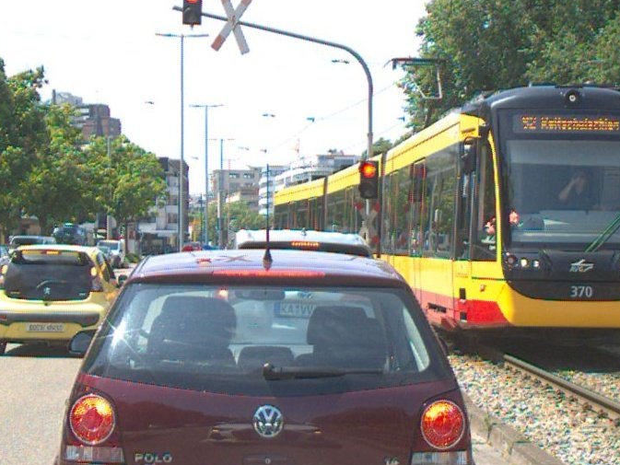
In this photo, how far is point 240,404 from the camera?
16.8 feet

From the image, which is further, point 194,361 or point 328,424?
point 194,361

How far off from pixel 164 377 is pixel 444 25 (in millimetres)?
71007

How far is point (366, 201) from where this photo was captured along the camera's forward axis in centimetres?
2988

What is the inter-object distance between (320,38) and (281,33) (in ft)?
2.59

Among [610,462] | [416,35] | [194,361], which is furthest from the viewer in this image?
[416,35]

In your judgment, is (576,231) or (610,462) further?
(576,231)

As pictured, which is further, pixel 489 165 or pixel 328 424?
pixel 489 165

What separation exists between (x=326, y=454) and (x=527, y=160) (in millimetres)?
15532

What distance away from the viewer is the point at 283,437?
513 cm

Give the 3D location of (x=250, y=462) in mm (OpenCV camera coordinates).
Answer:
(-207, 756, 5116)

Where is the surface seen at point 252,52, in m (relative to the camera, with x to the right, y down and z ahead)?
(-1.15, -3.46, 29.97)

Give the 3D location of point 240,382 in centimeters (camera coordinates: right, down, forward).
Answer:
(-24, 49, 508)

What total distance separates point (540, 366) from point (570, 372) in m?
0.71

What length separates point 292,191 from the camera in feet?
162

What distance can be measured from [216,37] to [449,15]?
43786 mm

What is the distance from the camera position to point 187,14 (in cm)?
2967

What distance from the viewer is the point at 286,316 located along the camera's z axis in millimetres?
5343

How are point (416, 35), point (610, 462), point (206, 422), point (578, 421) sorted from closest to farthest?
point (206, 422), point (610, 462), point (578, 421), point (416, 35)

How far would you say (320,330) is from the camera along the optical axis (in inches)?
226

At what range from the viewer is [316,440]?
5.17 m

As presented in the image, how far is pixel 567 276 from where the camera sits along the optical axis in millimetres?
19894

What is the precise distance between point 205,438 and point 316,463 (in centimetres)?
39
